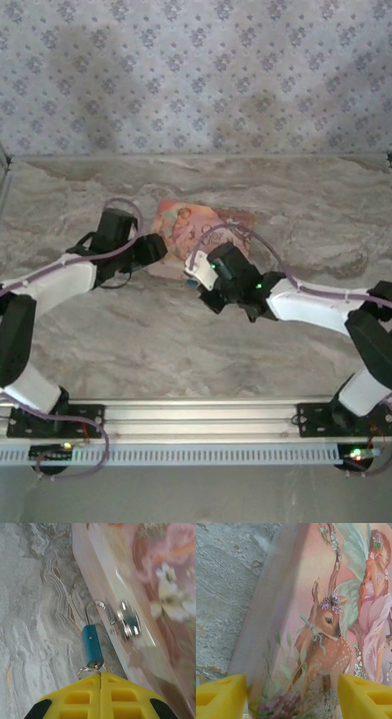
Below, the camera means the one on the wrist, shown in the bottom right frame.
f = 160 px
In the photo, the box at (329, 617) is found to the right of the gripper.
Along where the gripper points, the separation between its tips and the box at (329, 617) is 2 cm.
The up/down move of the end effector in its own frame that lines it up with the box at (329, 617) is 3 cm up.
